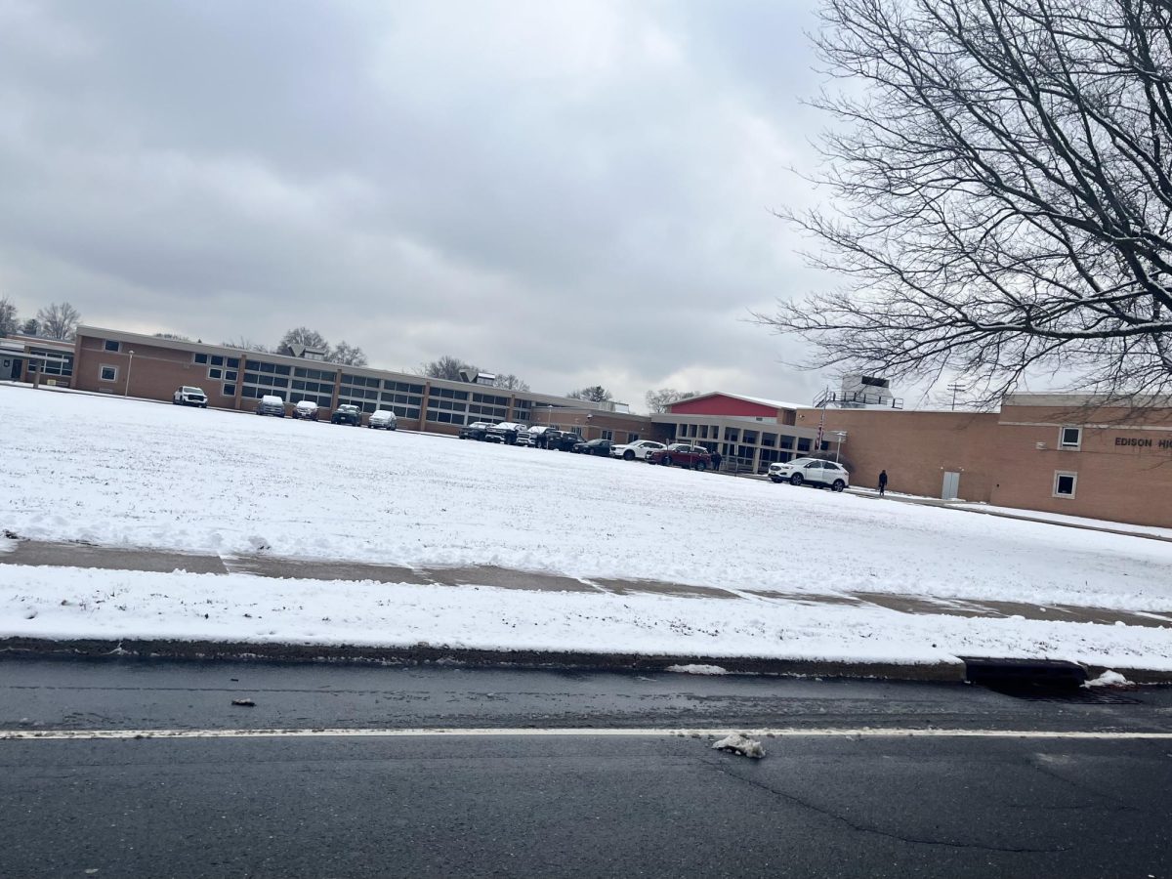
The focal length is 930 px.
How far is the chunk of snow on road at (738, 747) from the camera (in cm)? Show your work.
Opposite edges: (713, 742), (765, 755)
Real size: about 34.0 cm
Size in the image = sqrt((765 - 713)^2 + (755 - 742)^2) = 54 px
Distance = focal length * real size / size in the image = 930 * 34.0 / 54 = 585.6 cm
